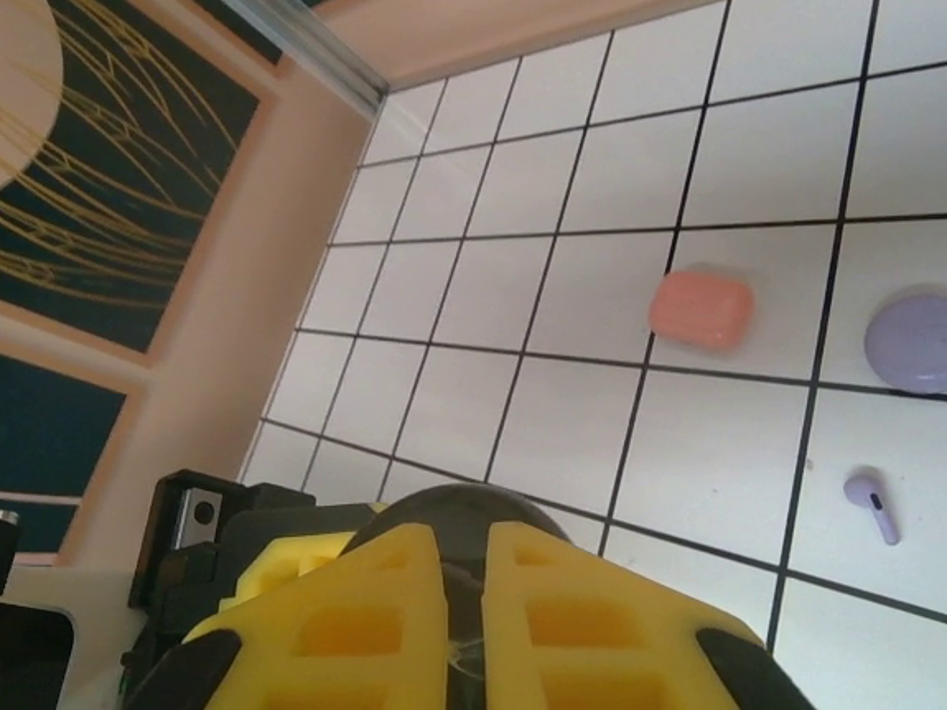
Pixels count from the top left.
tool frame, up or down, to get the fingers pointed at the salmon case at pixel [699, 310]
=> down
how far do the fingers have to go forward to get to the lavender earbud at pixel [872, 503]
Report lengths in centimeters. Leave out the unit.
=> 16.7
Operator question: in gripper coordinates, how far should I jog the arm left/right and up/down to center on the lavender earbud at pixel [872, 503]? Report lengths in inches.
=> right by 7.7, down by 5.5
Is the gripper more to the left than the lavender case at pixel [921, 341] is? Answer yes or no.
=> yes
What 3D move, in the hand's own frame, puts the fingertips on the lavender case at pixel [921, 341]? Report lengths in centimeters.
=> right by 22.4, down by 7.5, forward by 20.7
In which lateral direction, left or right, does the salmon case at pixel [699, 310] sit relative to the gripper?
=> right
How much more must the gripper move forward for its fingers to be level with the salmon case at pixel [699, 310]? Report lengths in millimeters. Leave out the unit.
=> 286
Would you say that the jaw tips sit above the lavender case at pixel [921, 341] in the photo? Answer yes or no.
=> no
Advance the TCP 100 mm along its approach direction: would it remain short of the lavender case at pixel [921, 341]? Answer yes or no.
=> yes
